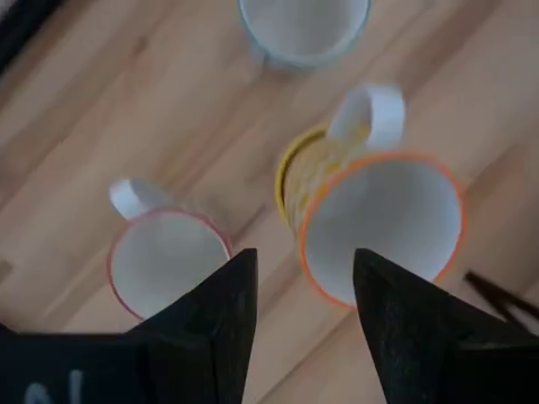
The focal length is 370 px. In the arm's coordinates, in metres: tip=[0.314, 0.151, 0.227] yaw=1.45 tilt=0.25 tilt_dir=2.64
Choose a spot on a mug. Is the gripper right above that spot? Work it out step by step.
Mug: at (170, 250)
Spot straight below the gripper: (266, 195)
Gap right in the picture ≈ -0.074 m
Gap up in the picture ≈ -0.030 m
Picture right, in the arm's axes = (cos(yaw), sin(yaw)) = (cos(1.45), sin(1.45)) = (0.121, 0.993)
Picture up, in the arm's axes = (-sin(yaw), cos(yaw)) = (-0.993, 0.121)
Move = gap right · picture right + gap up · picture up = -0.074 · (0.121, 0.993) + (-0.030) · (-0.993, 0.121) = (0.021, -0.077) m
Goal = tip + move = (0.314, 0.151) + (0.021, -0.077) = (0.335, 0.074) m
Length of the move = √(0.021² + (-0.077)²) = 0.080 m
Lined up (within 0.02 m)? 0.080 ≥ 0.02, so no
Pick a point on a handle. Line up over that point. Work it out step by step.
Handle: at (137, 196)
Spot straight below the gripper: (266, 195)
Gap right in the picture ≈ -0.094 m
Gap up in the picture ≈ 0.009 m
Picture right, in the arm's axes = (cos(yaw), sin(yaw)) = (cos(1.45), sin(1.45)) = (0.121, 0.993)
Picture up, in the arm's axes = (-sin(yaw), cos(yaw)) = (-0.993, 0.121)
Move = gap right · picture right + gap up · picture up = -0.094 · (0.121, 0.993) + 0.009 · (-0.993, 0.121) = (-0.020, -0.092) m
Goal = tip + move = (0.314, 0.151) + (-0.020, -0.092) = (0.294, 0.059) m
Length of the move = √((-0.020)² + (-0.092)²) = 0.094 m
Lined up before moving (within 0.02 m)? 0.094 ≥ 0.02, so no
